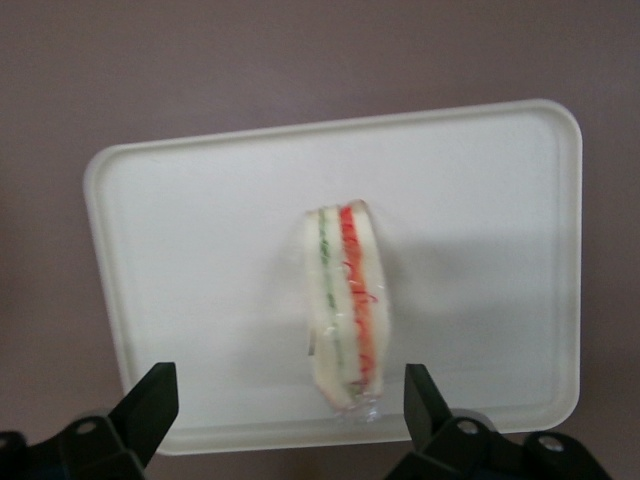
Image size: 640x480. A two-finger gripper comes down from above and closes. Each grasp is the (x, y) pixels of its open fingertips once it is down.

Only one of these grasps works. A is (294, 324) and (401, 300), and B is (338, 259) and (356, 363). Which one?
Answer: A

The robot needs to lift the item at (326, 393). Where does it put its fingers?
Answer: [[293, 306], [401, 295]]

